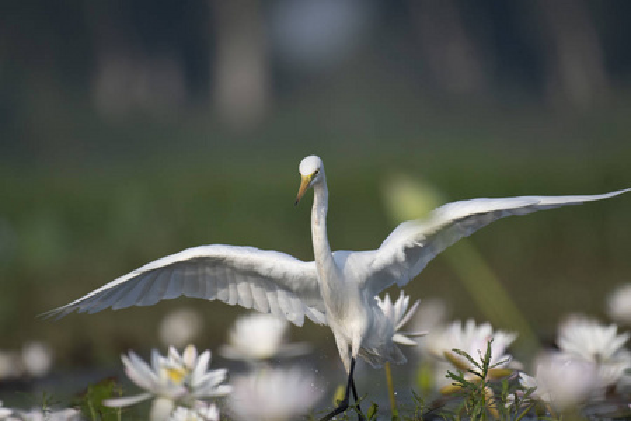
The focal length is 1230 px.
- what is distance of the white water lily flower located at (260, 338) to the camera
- approx. 236.9 centimetres
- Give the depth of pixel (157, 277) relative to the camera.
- approx. 306.0 centimetres
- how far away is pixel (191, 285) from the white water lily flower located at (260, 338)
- approx. 75.6 centimetres
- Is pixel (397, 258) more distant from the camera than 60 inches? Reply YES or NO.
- YES
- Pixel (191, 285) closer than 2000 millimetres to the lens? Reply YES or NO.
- NO
